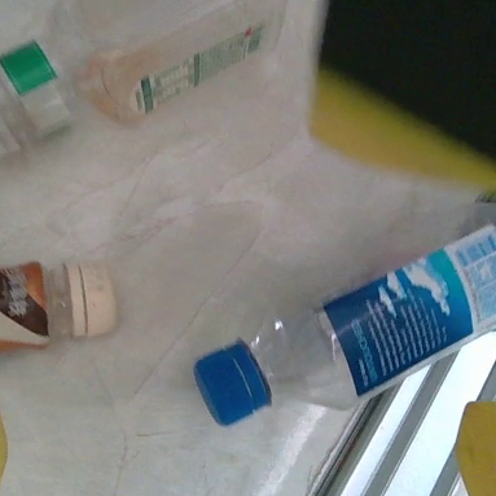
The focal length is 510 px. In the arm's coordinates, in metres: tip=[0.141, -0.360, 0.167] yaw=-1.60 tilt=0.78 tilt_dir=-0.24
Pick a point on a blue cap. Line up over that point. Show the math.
Blue cap: at (232, 385)
Going straight down, the gripper lands at: (162, 410)
Gap right in the picture ≈ 0.025 m
Gap up in the picture ≈ 0.011 m
Picture right, in the arm's axes = (cos(yaw), sin(yaw)) = (cos(-1.60), sin(-1.60)) = (-0.029, -1.000)
Picture up, in the arm's axes = (-sin(yaw), cos(yaw)) = (1.000, -0.029)
Move = gap right × picture right + gap up × picture up = 0.025 × (-0.029, -1.000) + 0.011 × (1.000, -0.029) = (0.010, -0.025) m
Goal = tip + move = (0.141, -0.360) + (0.010, -0.025) = (0.151, -0.385) m
Length of the move = √(0.010² + (-0.025)²) = 0.027 m
Lined up before moving (within 0.02 m)? 0.027 ≥ 0.02, so no
